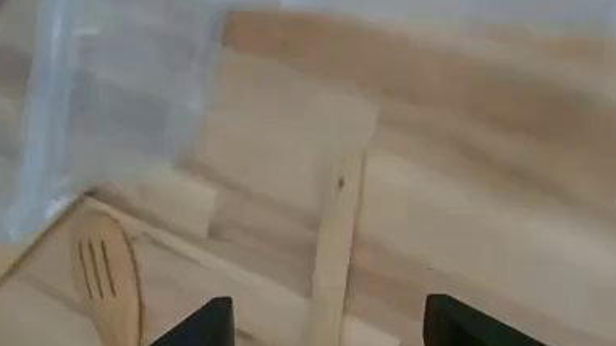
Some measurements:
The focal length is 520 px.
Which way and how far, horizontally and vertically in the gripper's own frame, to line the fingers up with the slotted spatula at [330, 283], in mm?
right by 14 and down by 90
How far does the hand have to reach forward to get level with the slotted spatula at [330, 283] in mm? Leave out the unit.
191
